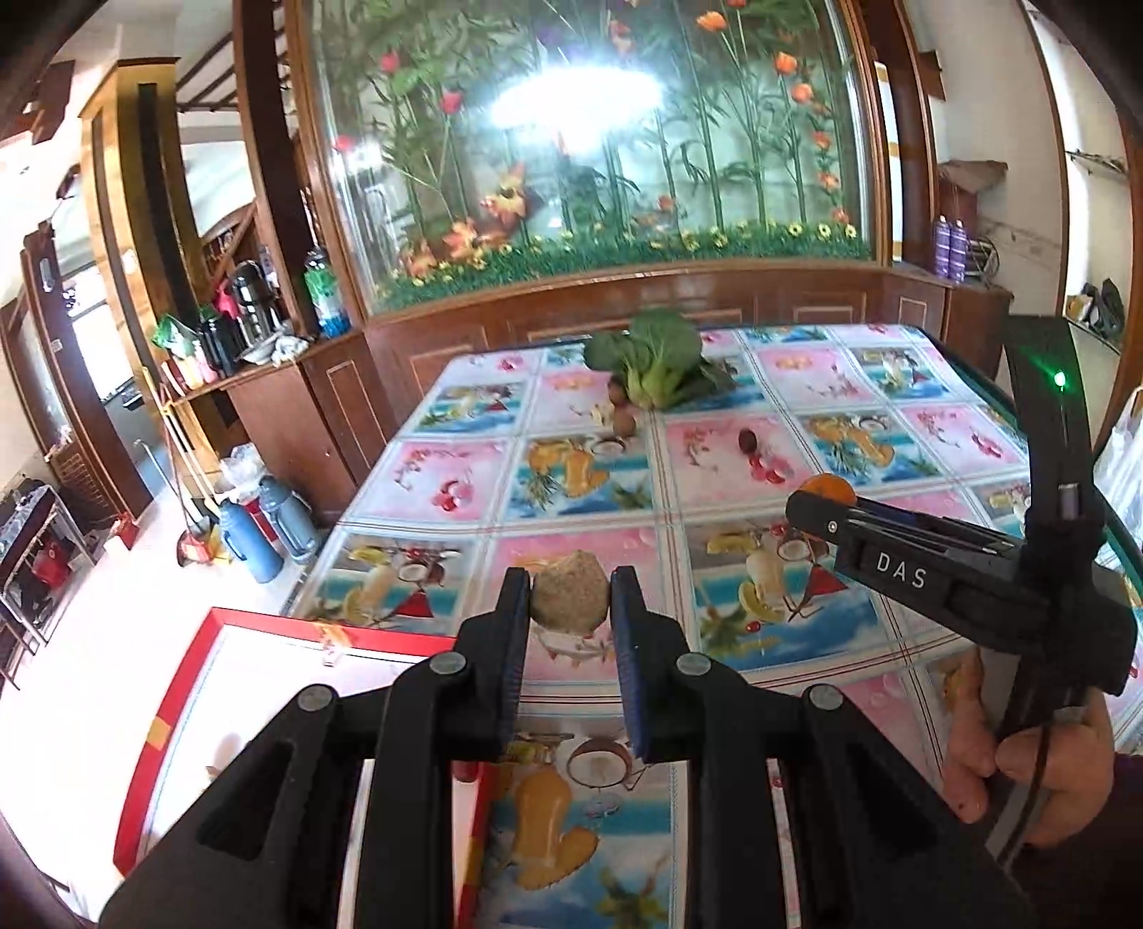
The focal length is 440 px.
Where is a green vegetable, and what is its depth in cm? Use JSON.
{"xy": [661, 362], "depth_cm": 42.6}
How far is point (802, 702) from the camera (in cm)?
6.7
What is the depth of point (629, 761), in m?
0.183
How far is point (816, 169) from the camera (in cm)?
96.4
